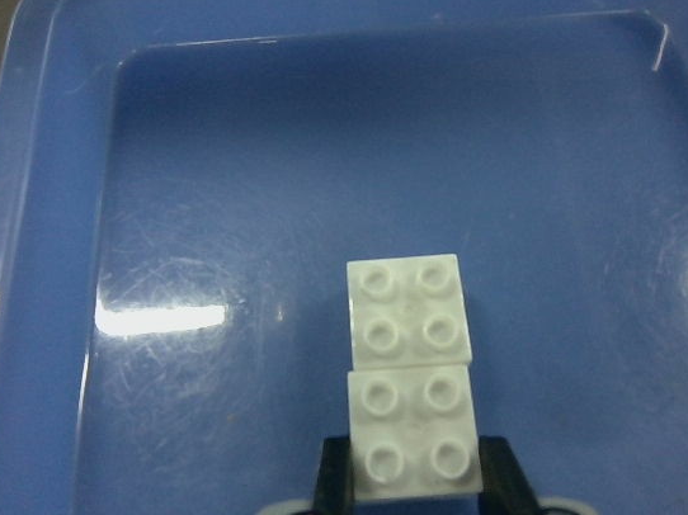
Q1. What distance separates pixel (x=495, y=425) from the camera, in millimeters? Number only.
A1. 165

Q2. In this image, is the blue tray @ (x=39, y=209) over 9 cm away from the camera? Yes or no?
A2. yes

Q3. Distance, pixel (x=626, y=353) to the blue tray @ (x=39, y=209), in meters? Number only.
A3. 0.181

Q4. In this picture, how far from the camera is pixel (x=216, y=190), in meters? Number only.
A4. 0.204

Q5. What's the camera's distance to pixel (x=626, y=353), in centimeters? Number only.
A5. 17.2

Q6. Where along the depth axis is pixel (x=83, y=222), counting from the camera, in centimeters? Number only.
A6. 19.7

